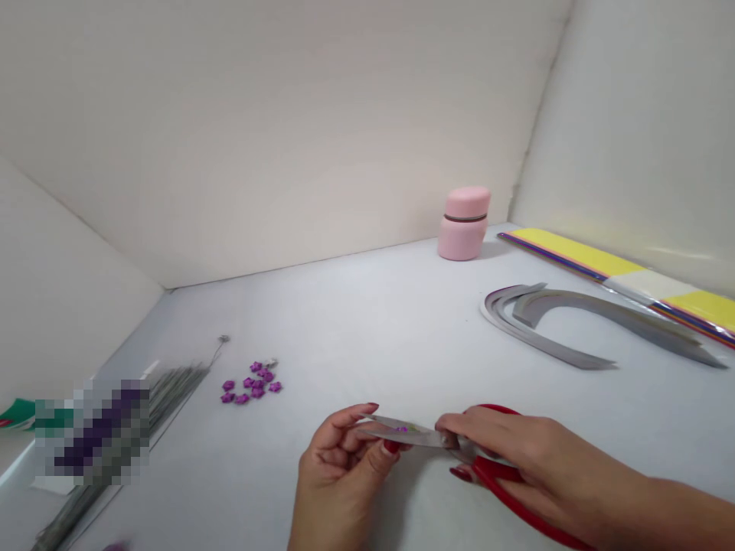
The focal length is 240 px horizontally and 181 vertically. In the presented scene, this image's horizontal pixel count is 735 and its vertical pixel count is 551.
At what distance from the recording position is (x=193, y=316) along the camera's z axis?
0.389m

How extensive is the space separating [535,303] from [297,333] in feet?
1.151

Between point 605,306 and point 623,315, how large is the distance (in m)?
0.023

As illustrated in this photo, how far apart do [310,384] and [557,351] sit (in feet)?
0.963

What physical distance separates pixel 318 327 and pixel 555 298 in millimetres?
353

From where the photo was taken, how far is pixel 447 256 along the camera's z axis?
49.4cm

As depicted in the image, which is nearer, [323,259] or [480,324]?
[480,324]

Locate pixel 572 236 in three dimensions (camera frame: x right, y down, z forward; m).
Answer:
(0.384, -0.098, 0.485)

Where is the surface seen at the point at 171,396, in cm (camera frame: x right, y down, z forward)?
(-24.2, 19.7, 27.2)

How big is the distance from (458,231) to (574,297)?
0.702 ft

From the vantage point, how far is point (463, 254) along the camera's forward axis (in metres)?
0.480

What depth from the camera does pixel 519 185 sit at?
0.562 m

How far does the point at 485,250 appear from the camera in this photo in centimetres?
51.6

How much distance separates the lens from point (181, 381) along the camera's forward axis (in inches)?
11.34

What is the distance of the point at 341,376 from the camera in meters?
0.287

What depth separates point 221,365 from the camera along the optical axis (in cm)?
30.9

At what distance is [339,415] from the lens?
19.3 cm

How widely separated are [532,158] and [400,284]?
1.390ft

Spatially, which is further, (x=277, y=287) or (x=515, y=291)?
(x=277, y=287)

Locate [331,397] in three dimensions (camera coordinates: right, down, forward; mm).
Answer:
(-42, 183, 266)

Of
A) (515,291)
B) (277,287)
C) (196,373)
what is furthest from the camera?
(277,287)

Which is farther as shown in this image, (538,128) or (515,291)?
(538,128)

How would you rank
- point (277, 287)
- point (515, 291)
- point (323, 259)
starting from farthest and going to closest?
1. point (323, 259)
2. point (277, 287)
3. point (515, 291)
